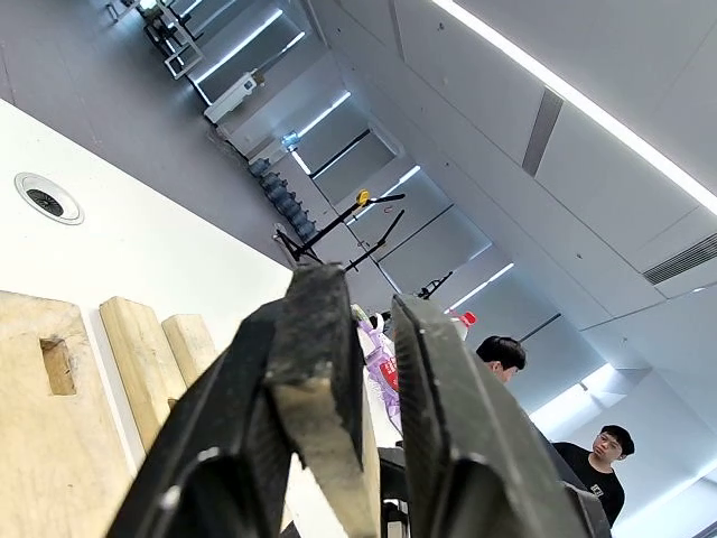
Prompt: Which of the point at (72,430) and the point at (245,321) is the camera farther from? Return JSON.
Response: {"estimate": "point at (72,430)"}

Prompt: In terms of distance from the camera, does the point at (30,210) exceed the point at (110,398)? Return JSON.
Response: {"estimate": true}

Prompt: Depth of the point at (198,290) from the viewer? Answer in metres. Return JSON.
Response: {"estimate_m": 0.433}

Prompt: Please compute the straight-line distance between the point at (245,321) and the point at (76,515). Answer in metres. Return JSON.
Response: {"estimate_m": 0.157}

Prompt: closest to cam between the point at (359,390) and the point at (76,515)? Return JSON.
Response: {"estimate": "point at (359,390)"}

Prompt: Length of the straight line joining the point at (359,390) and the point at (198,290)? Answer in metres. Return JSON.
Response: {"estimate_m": 0.413}

